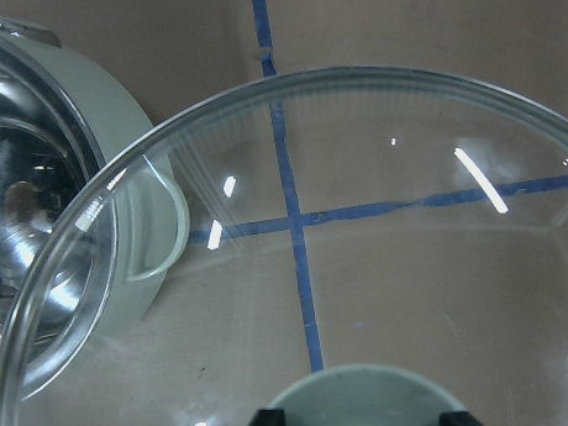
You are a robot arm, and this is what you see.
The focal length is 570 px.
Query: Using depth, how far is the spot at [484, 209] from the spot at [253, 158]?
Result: About 18.3 cm apart.
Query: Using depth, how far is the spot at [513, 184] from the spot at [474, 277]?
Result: About 7.7 cm apart.
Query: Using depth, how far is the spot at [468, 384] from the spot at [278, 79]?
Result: About 34.0 cm apart.
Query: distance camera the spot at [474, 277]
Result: I'd say 43.8 cm.
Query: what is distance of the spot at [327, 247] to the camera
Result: Its depth is about 44.8 cm.
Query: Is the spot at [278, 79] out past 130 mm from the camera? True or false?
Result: true
